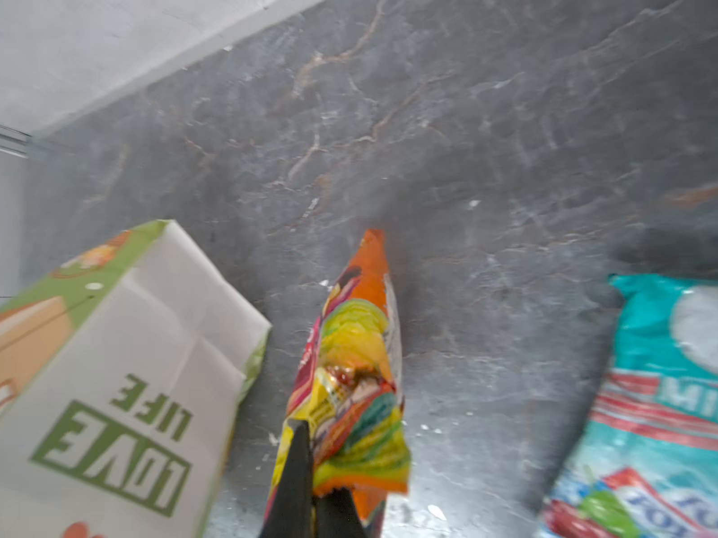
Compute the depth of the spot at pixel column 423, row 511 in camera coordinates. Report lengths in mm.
196 millimeters

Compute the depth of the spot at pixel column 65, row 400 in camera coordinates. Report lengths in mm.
114 millimeters

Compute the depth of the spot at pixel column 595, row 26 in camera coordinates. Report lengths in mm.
175 millimeters

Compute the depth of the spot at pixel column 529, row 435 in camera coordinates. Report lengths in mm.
178 millimeters

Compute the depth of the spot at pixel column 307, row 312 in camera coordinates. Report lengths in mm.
233 millimeters

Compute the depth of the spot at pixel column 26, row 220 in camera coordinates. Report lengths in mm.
452 millimeters

